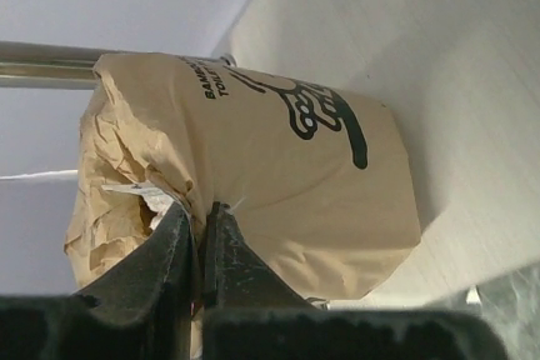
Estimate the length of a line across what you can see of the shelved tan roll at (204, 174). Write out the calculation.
Actual size ≈ 13.0 cm
Opposite edges: (79, 167), (413, 187)
Size in pixels = √((413 - 79)² + (187 - 167)²) = 335 px
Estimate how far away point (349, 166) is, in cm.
18.1
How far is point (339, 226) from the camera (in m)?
0.172
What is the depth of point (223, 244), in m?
0.105
